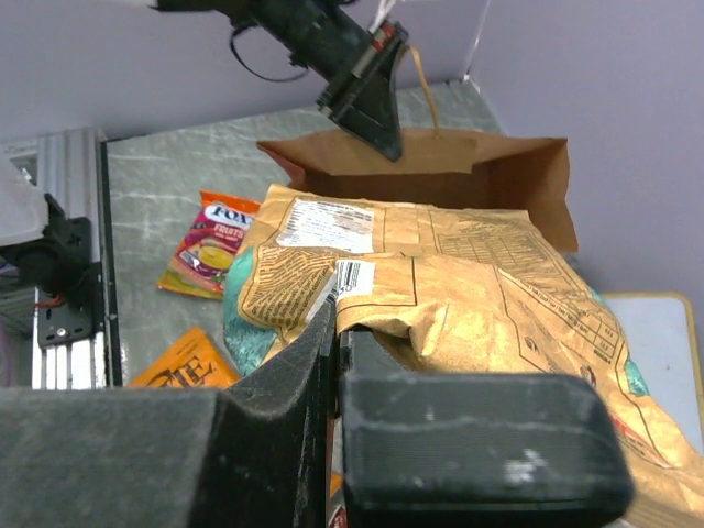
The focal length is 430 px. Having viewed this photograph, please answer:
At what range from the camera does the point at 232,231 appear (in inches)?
25.61

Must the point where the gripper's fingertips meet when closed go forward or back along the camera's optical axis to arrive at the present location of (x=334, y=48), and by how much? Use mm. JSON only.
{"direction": "forward", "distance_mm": 229}

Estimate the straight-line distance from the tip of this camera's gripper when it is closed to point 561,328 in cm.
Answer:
7.9

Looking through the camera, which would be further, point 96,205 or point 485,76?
point 485,76

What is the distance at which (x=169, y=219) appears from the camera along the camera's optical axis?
2.252 ft

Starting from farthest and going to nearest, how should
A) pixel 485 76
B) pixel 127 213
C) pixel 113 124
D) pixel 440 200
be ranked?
pixel 485 76 > pixel 113 124 > pixel 127 213 > pixel 440 200

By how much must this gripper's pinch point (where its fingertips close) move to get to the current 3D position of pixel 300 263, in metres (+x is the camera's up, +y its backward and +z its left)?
(0.016, -0.028, 0.021)

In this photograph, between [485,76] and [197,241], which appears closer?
[197,241]

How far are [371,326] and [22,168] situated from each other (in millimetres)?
844

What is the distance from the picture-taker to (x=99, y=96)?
71.1 centimetres

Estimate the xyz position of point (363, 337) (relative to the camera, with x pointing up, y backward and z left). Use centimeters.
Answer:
(-1.9, -11.0, -0.1)

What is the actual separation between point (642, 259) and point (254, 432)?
2.237 ft

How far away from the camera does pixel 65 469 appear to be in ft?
0.10

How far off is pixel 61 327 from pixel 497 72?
0.83 metres

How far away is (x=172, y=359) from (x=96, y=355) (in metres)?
0.11

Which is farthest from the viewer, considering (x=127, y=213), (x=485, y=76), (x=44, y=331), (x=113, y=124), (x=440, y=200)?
(x=485, y=76)

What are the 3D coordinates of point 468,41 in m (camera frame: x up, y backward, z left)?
(0.431, -0.843, -0.212)

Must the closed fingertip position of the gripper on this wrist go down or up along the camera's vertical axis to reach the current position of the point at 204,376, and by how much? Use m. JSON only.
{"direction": "down", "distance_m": 0.130}

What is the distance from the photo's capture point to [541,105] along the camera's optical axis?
2.355 ft

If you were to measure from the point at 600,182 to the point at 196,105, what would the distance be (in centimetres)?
69.1

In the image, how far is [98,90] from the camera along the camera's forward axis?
70.3 cm

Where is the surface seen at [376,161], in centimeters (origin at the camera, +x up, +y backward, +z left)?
(10.4, -45.2, -1.7)

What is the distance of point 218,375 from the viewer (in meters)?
0.55

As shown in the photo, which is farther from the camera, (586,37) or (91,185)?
(91,185)

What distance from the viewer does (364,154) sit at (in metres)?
0.45

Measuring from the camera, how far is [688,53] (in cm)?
47.1

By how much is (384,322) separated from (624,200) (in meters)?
0.61
